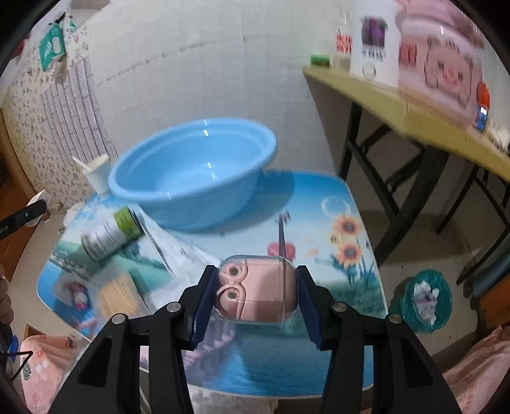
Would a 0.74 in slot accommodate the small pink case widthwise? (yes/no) no
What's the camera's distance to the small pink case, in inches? 3.8 in
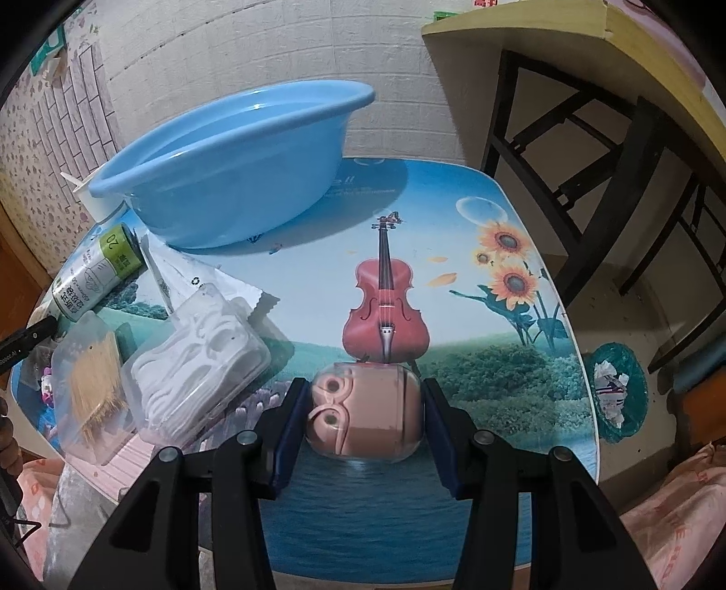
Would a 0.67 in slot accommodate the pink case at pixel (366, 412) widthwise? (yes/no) no
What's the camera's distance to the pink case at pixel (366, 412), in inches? 3.8 in
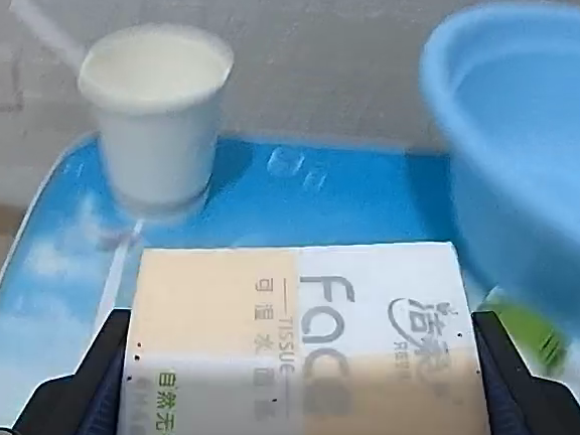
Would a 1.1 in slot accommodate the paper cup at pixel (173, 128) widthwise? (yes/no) no
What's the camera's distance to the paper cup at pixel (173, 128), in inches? 10.9 in
